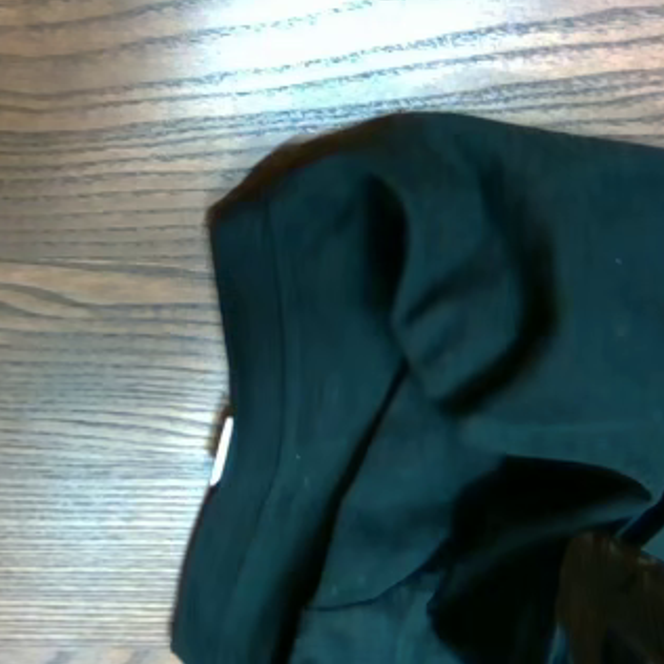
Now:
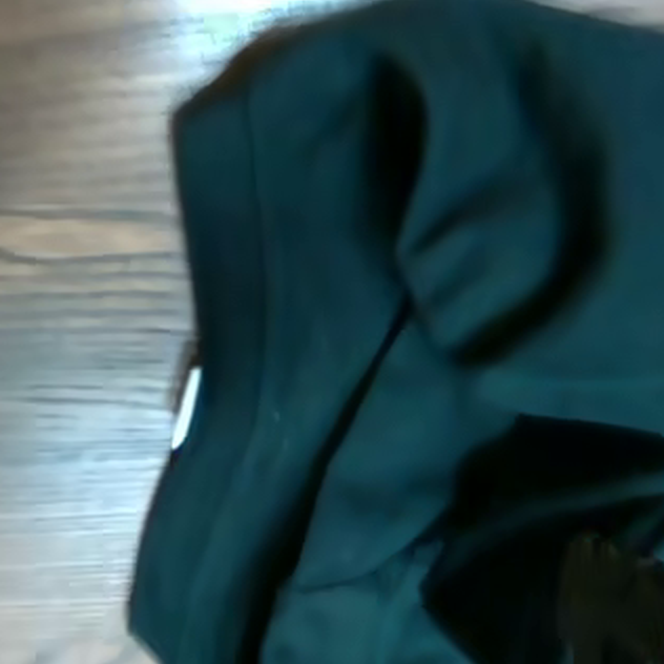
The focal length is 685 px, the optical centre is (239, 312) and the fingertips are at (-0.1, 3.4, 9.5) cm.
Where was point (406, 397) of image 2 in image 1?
[407, 441]
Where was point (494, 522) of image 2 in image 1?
[488, 549]
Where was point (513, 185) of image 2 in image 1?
[482, 269]
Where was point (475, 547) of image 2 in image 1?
[473, 571]
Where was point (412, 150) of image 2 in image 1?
[399, 244]
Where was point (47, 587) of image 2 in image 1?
[71, 590]
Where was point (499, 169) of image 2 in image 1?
[469, 257]
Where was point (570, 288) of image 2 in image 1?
[532, 351]
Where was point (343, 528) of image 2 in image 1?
[357, 555]
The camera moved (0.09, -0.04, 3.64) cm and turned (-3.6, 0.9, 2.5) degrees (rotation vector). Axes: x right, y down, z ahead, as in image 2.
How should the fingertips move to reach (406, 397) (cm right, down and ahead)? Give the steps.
Match in image 1: (407, 441)
Lens distortion: small
Without the rotation = (407, 441) rotated by (3.6, -0.9, -2.5) degrees = (399, 389)
Disparity in y = 389 - 397 = -8 px, too small to triangulate
Depth ≈ 21.0 cm
Right of the camera = (x - centre x) · depth / focal length = (406 - 239) · 21.0 / 685 = 5.1 cm
Down from the camera = (y - centre y) · depth / focal length = (397 - 312) · 21.0 / 685 = 2.6 cm
Offset = (right, down, depth) - fingertips = (5.1, 2.6, 21.0) - (-0.1, 3.4, 9.5) = (5.2, -0.8, 11.5) cm
Between the fingers? no
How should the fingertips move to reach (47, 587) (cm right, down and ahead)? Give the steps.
Match in image 1: (71, 590)
Lens distortion: small
Without the rotation = (71, 590) rotated by (3.6, -0.9, -2.5) degrees = (75, 549)
Disparity in y = 549 - 587 = -38 px
Pixels from centre = 549 - 312 = 237 px
Depth = (focal length · move down - pixels from centre · move ahead) / disparity = (685 · (-0.04) - 237 · 3.64) / (-38) = (-27.4 - 862.68) / (-38) = -890.08 / (-38) = 23.4 cm
Right of the camera = (x - centre x) · depth / focal length = (47 - 239) · 23.4 / 685 = -6.6 cm
Down from the camera = (y - centre y) · depth / focal length = (587 - 312) · 23.4 / 685 = 9.4 cm
Offset = (right, down, depth) - fingertips = (-6.6, 9.4, 23.4) - (-0.1, 3.4, 9.5) = (-6.5, 6.0, 13.9) cm
Between the fingers? no
